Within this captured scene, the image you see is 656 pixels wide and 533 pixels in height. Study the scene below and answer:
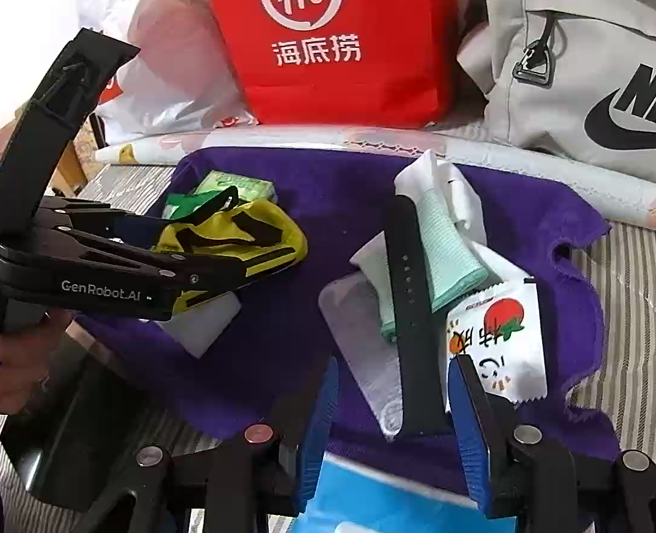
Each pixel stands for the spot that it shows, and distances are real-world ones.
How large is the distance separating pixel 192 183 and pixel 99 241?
0.626 feet

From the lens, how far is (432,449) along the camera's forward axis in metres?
0.160

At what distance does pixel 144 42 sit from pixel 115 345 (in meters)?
0.314

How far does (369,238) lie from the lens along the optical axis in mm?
262

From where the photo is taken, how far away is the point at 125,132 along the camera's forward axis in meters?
0.425

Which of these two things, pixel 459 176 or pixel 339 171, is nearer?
pixel 459 176

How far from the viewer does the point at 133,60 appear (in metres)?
0.322

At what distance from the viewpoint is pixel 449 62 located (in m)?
0.294

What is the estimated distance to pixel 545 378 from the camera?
0.134 meters

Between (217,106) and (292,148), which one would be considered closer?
(292,148)

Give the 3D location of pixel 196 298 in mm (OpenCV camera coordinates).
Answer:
(-76, 18, 202)

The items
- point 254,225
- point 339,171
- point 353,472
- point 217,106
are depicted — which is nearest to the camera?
point 353,472

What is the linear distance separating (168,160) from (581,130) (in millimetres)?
423

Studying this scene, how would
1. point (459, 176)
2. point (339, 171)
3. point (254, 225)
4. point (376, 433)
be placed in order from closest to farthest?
point (376, 433) → point (459, 176) → point (254, 225) → point (339, 171)

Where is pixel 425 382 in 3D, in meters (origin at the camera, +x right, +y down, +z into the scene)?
(0.049, 0.060, 0.179)

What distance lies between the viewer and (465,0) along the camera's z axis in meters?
0.278

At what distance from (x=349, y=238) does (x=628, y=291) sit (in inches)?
8.07

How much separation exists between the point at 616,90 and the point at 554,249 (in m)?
0.145

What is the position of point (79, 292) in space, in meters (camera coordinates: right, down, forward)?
(-0.100, 0.010, 0.122)

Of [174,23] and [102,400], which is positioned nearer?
[102,400]

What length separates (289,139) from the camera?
0.311 m

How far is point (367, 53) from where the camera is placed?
0.289 m

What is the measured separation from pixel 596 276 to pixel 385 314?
149 mm
